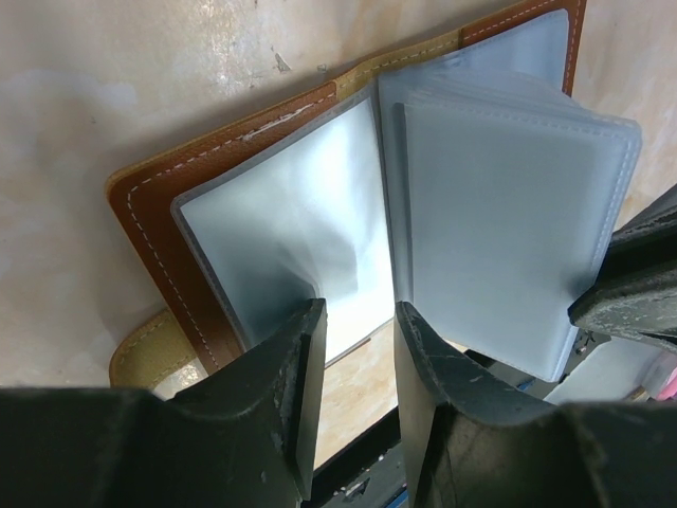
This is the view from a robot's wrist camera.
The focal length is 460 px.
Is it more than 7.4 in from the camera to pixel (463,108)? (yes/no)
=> No.
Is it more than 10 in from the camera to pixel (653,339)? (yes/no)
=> No.
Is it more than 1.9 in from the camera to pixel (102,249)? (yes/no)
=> Yes.
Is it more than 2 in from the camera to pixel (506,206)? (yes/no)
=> Yes.
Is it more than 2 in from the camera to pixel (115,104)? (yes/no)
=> Yes.
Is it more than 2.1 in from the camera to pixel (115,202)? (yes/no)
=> Yes.
